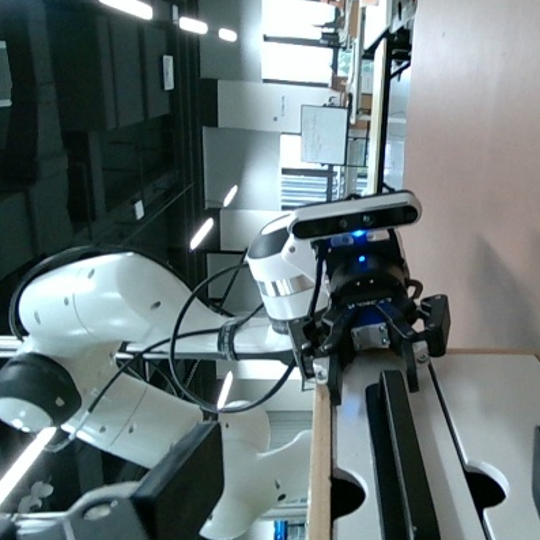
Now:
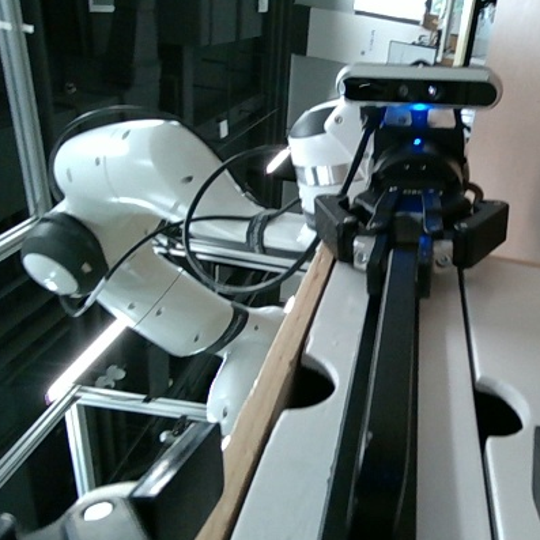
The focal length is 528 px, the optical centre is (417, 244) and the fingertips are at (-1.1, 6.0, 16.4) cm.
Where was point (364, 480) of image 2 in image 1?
out of view
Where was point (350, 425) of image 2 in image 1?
[388, 519]
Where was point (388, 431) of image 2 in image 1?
[425, 521]
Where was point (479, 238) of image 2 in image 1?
[443, 332]
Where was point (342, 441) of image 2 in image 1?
[385, 534]
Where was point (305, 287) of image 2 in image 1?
[317, 409]
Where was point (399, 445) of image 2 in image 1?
[434, 530]
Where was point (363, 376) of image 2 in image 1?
[389, 478]
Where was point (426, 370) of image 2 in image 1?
[427, 462]
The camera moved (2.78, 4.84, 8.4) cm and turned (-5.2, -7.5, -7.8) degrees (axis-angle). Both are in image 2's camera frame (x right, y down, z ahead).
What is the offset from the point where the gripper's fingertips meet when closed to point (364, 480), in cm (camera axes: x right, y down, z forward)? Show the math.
Match in image 1: out of view, so can't triangulate
Depth ≈ 14.7 cm
Right of the camera = (x − centre x) × depth ÷ focal length = (364 − 417) × 14.7 ÷ 528 = -1.5 cm
Down from the camera = (y − centre y) × depth ÷ focal length = (480 − 244) × 14.7 ÷ 528 = 6.6 cm
From the fingertips = (right, down, depth) − fingertips = (-1.5, 6.6, 14.7) − (-1.1, 6.0, 16.4) = (-0.4, 0.6, -1.7) cm
Between the fingers? yes
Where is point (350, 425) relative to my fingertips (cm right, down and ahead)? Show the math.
Match in image 1: (388, 519)
Lens distortion: small
With the camera's turn undone = (388, 519) rotated by (5.2, 7.5, 7.8) degrees = (424, 459)
Parallax in x = 424 − 350 = 74 px
Pixels from centre = 424 − 417 = 7 px
Depth = (focal length × move right − pixels from centre × move ahead) ÷ parallax = (528 × 2.78 − 7 × 8.4) ÷ 74 = (1467.84 − 58.8) ÷ 74 = 1409.04 ÷ 74 = 19.0 cm
Right of the camera = (x − centre x) × depth ÷ focal length = (350 − 417) × 19.0 ÷ 528 = -2.4 cm
Down from the camera = (y − centre y) × depth ÷ focal length = (425 − 244) × 19.0 ÷ 528 = 6.5 cm
From the fingertips = (right, down, depth) − fingertips = (-2.4, 6.5, 19.0) − (-1.1, 6.0, 16.4) = (-1.3, 0.5, 2.6) cm
Between the fingers? no
